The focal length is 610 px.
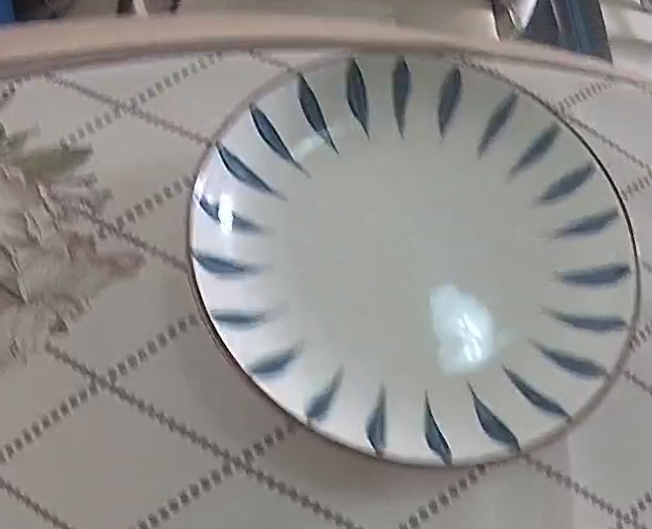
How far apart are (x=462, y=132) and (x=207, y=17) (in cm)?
15.1

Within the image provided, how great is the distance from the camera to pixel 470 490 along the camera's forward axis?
0.213 m

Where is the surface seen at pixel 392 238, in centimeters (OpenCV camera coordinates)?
(2.7, -1.1, 25.2)

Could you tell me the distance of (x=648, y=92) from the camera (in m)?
0.306

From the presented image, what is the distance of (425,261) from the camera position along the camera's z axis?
9.81 inches

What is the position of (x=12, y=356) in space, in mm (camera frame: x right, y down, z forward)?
(-128, 32, 223)

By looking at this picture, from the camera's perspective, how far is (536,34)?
1160mm

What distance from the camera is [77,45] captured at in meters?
0.293

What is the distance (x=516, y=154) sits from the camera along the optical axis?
0.266 metres

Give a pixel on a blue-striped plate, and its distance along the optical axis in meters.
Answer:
(414, 261), 0.249 meters

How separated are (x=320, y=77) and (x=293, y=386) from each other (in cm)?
13.2

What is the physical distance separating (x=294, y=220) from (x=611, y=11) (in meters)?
1.528

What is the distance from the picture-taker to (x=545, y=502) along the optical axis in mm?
212

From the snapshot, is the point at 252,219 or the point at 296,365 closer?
the point at 296,365

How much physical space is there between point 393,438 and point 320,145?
5.10 inches

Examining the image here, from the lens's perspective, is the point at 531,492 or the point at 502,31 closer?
the point at 531,492

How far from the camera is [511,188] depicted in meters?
0.264

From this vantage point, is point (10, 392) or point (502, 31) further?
point (502, 31)
